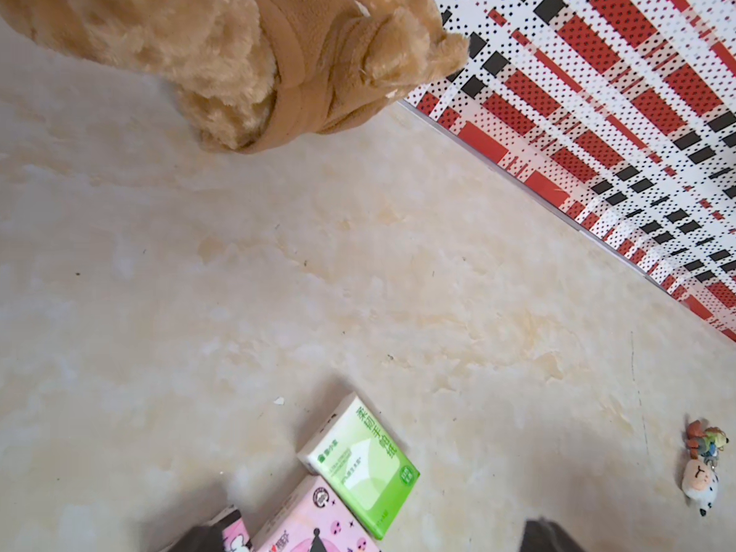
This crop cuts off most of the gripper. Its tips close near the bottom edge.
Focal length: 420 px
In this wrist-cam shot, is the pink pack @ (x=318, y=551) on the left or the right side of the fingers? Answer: Left!
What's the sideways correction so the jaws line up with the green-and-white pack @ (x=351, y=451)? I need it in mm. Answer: About 13 millimeters to the left, I think.
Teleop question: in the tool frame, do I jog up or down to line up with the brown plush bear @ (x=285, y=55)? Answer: Move the gripper up.
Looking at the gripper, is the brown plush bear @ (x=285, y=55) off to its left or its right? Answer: The brown plush bear @ (x=285, y=55)? left.
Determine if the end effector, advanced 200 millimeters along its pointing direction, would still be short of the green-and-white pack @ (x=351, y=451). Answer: No.
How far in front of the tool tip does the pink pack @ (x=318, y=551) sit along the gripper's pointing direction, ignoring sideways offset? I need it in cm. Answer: 9.7 centimeters more.
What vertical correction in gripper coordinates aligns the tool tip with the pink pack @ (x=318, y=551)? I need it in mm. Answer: It's 144 millimeters down.
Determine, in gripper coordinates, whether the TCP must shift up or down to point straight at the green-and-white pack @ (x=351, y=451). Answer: Go down.
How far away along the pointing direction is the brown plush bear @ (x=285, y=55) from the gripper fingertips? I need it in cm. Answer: Roughly 22.2 centimeters ahead of the tips.
